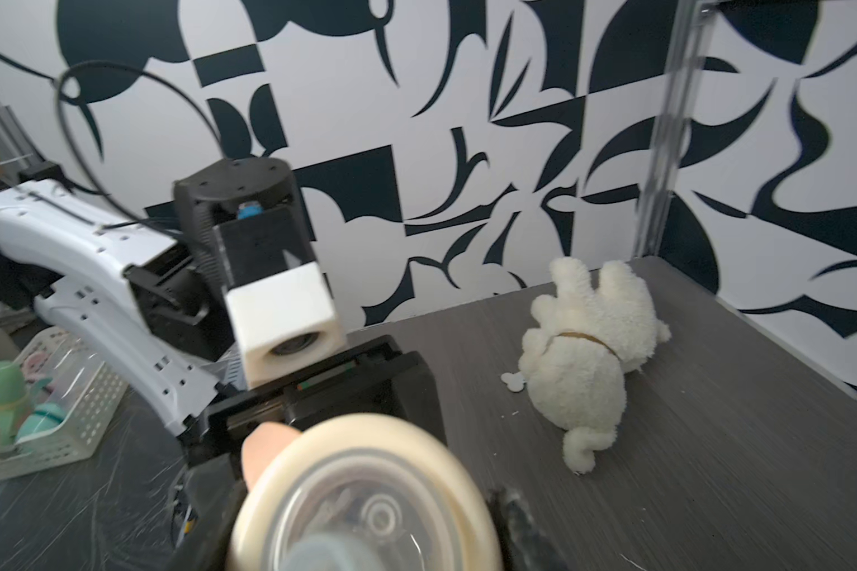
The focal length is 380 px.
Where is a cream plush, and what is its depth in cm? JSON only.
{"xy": [597, 334], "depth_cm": 47.9}
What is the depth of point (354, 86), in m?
0.576
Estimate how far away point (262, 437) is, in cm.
15.7
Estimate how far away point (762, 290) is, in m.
0.553
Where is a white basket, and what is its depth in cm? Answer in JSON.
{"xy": [68, 444], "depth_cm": 58.4}
